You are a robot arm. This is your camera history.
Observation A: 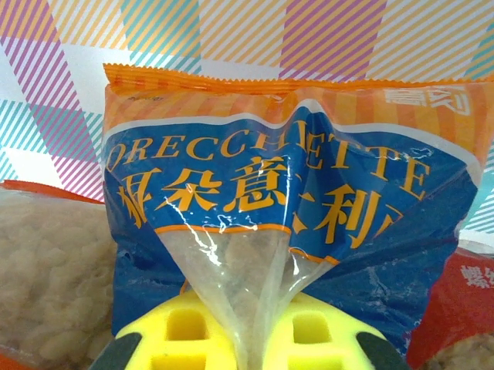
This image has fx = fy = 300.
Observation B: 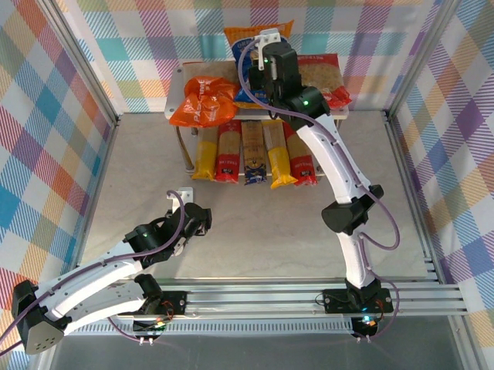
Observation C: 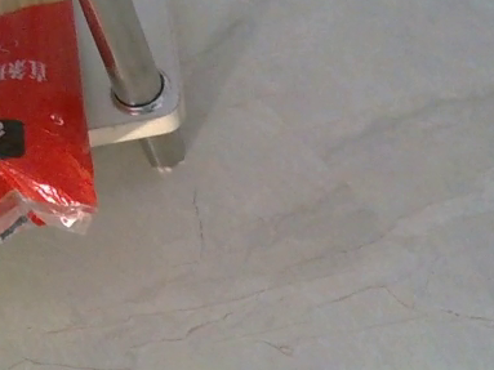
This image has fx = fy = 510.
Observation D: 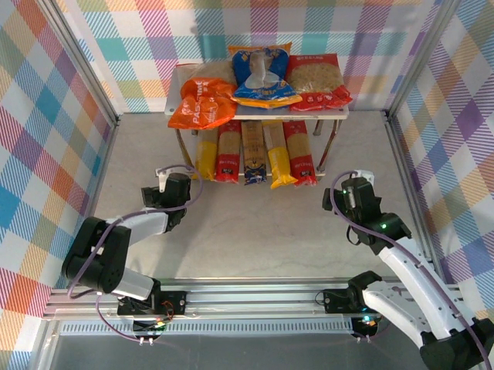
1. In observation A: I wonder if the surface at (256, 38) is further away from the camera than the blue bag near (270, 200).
Yes.
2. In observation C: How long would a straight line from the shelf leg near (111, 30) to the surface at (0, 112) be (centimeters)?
5.9
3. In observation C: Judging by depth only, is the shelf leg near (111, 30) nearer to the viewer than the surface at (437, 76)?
Yes.
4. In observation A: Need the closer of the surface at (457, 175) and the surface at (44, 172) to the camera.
surface at (457, 175)
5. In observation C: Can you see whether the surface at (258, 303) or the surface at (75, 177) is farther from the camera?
surface at (258, 303)
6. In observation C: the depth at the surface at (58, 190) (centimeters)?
21.3
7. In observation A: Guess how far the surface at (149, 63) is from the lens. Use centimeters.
34.7
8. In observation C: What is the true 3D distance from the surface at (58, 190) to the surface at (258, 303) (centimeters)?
12.4
